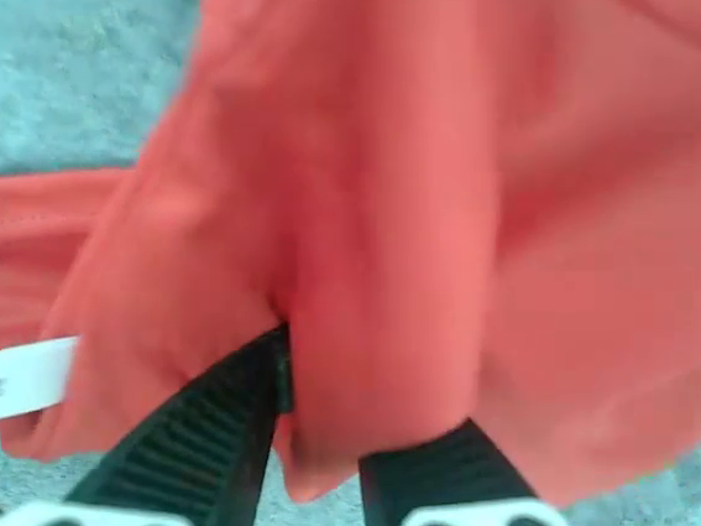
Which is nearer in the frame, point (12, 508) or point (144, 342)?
point (144, 342)

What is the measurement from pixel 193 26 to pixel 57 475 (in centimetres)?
17.2

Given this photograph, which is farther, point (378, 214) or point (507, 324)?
point (507, 324)

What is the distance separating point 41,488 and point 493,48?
0.215 metres

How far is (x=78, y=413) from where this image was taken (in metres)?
0.137

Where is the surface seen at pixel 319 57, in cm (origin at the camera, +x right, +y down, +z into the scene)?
(-0.6, -3.9, 10.5)

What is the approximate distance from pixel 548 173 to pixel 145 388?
0.106 meters

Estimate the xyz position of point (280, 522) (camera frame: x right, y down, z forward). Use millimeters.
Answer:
(-27, 99, 214)

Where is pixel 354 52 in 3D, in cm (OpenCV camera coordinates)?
(0.1, -3.9, 10.2)

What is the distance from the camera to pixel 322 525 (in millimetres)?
214

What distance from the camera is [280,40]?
10.5 cm

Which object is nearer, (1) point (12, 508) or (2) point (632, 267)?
(2) point (632, 267)

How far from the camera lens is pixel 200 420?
9.8 cm

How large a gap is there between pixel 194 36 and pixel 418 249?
62mm

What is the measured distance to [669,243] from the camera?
0.412 feet

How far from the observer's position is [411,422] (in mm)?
103

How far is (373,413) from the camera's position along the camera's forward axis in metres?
0.105

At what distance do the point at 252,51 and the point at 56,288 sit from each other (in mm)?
75

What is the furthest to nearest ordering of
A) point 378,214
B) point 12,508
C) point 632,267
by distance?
point 12,508 → point 632,267 → point 378,214

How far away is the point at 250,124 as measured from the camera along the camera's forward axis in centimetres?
11.3

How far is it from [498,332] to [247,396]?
0.203ft

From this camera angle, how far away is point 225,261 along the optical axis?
5.02 inches

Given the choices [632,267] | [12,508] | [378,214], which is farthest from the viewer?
[12,508]
